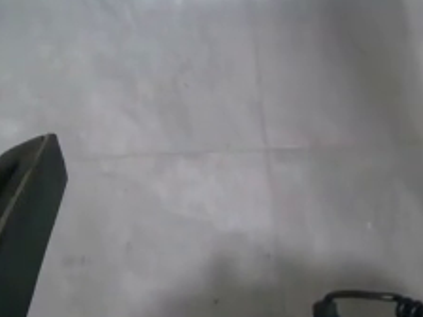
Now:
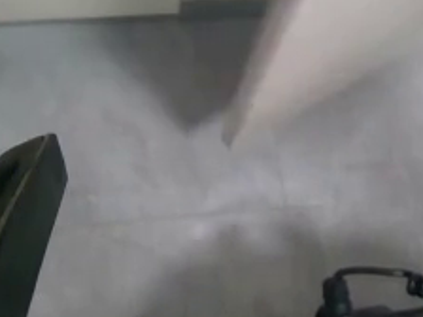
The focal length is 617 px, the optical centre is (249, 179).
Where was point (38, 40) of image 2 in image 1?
out of view
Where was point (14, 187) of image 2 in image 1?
on the gripper
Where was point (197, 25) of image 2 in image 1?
out of view
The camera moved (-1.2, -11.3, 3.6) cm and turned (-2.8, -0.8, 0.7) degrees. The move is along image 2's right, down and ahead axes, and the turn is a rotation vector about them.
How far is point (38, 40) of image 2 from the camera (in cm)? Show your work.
In image 1: out of view, so can't triangulate
Depth ≈ 74.2 cm
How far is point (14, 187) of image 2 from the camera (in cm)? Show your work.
In image 1: it moves with the camera, so can't triangulate
Depth ≈ 12.0 cm
